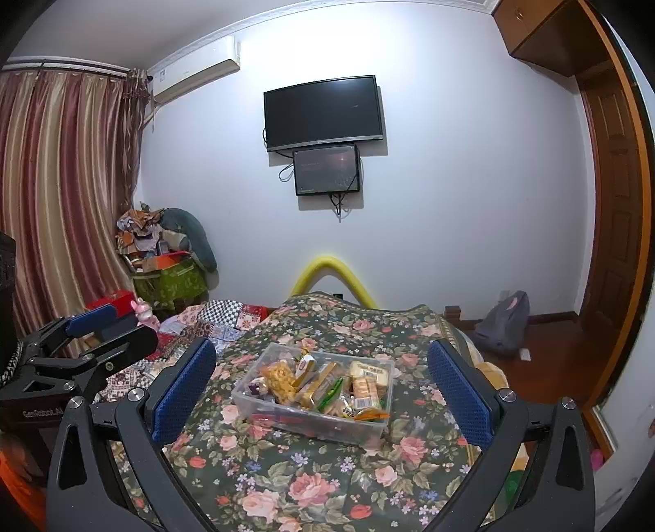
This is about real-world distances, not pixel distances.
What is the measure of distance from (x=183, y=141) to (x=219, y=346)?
1.621 meters

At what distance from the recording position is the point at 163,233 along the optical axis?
5.467 feet

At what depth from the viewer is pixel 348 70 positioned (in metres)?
1.224

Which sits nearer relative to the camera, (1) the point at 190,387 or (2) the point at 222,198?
(1) the point at 190,387

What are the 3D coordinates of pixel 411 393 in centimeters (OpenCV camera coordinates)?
(18.0, 24.0, 43.4)

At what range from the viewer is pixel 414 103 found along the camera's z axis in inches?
47.71

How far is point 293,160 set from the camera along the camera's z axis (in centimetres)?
143.1

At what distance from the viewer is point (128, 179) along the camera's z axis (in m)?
1.609

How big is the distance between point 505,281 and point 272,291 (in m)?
1.682

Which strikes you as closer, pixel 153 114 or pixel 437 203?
pixel 437 203

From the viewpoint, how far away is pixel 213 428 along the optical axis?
0.368m

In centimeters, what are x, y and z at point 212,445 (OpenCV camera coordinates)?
(-18.4, 29.8, 33.0)

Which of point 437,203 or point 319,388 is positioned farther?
point 437,203

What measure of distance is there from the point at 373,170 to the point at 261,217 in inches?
31.34

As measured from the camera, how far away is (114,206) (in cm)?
151.9

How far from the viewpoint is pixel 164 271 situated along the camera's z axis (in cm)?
145.2

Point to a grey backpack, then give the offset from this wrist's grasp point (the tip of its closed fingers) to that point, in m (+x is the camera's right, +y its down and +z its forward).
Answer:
[504, 323], offset (1.061, 0.265, 1.028)

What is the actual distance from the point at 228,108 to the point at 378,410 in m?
1.939
